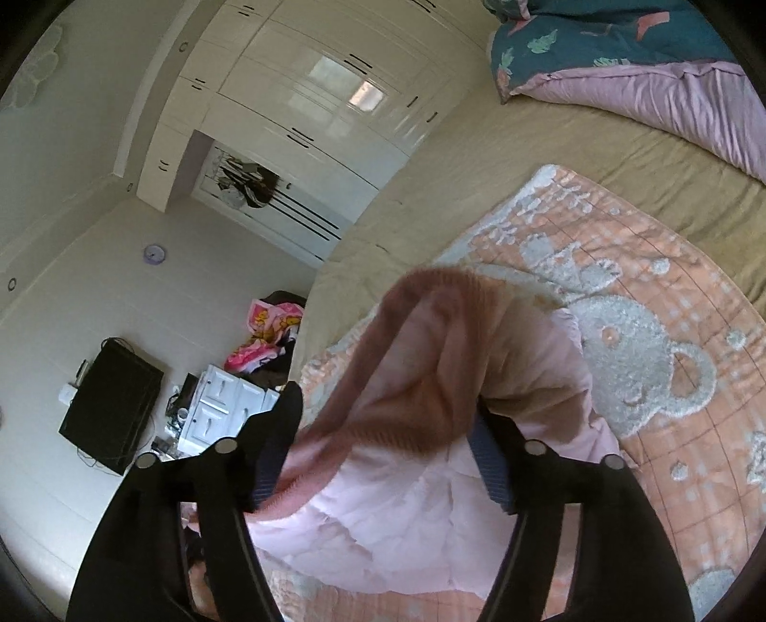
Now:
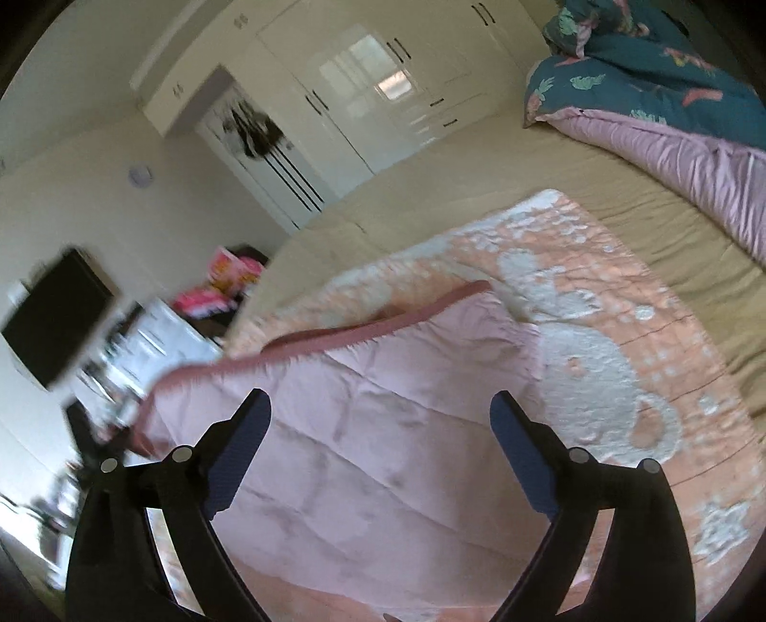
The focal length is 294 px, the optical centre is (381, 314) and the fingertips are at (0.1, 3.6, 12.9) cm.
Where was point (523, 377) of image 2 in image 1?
[565, 359]
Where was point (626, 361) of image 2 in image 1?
[654, 319]
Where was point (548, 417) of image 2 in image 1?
[595, 389]
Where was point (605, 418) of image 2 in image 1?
[646, 377]
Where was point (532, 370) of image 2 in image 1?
[572, 351]
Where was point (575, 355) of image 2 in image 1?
[608, 325]
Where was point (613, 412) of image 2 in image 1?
[652, 370]
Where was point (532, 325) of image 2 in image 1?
[563, 307]
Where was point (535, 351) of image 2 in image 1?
[571, 332]
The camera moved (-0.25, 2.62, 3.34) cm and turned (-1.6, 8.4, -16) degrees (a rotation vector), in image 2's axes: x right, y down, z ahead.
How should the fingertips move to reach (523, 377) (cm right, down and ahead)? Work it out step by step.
In image 1: (565, 359)
Lens distortion: too large to triangulate
Depth ≈ 26.5 cm
Right of the camera ≈ 14.1 cm
Down from the camera ≈ 6.3 cm
Offset = (right, down, depth) - fingertips = (14.1, 6.3, 26.5) - (0.1, 3.6, 12.9) = (14.0, 2.7, 13.6) cm
Between the fingers? no
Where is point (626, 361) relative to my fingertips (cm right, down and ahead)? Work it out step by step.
In image 1: (654, 319)
Lens distortion: too large to triangulate
Depth ≈ 21.7 cm
Right of the camera ≈ 24.8 cm
Down from the camera ≈ 4.8 cm
Offset = (right, down, depth) - fingertips = (24.8, 4.8, 21.7) - (0.1, 3.6, 12.9) = (24.7, 1.2, 8.8) cm
Between the fingers? no
